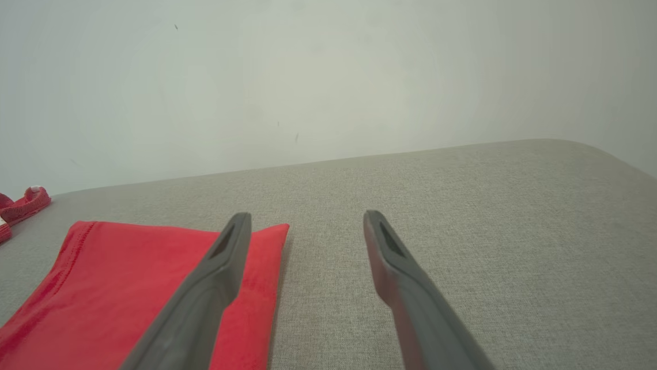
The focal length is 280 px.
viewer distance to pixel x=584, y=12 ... 479 mm.
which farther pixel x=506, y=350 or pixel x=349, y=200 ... Pixel x=349, y=200.
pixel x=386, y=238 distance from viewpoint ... 98 mm.
